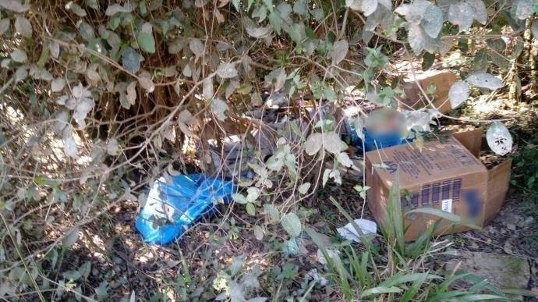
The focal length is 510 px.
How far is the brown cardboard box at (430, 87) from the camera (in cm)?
281.8
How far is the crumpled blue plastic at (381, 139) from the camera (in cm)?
249.8
